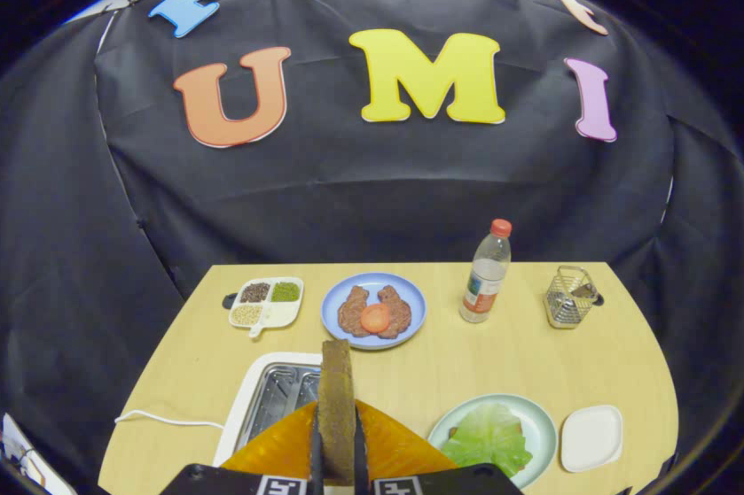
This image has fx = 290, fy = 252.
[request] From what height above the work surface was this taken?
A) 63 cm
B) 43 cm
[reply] B)
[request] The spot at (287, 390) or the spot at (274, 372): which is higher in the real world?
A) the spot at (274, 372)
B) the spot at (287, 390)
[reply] A)
